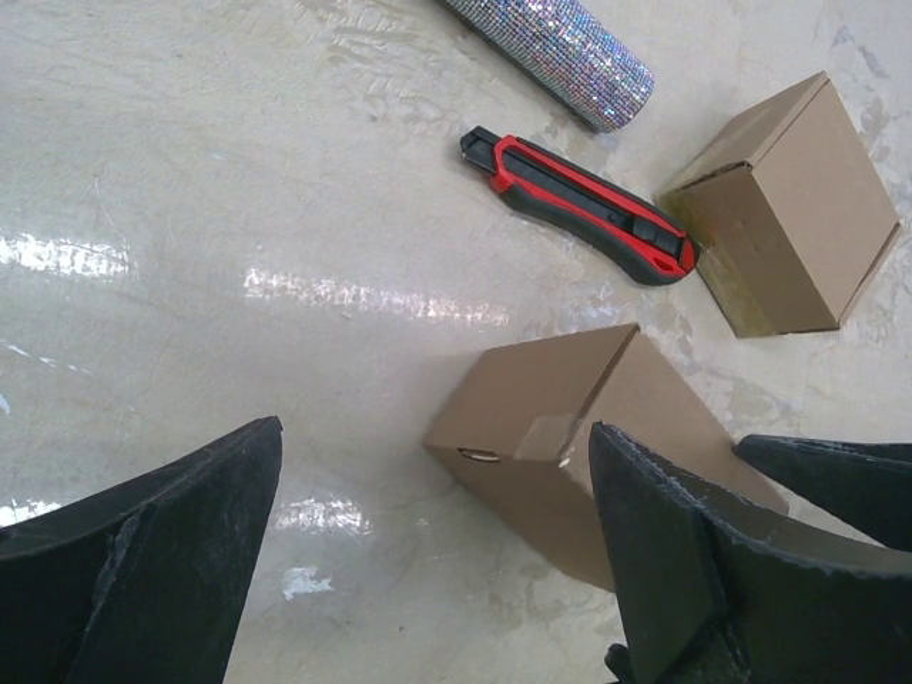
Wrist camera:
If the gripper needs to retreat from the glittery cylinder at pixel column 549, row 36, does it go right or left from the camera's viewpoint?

left

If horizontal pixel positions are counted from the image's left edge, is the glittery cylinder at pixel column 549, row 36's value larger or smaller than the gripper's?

larger

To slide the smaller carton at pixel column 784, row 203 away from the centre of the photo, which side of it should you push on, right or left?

left

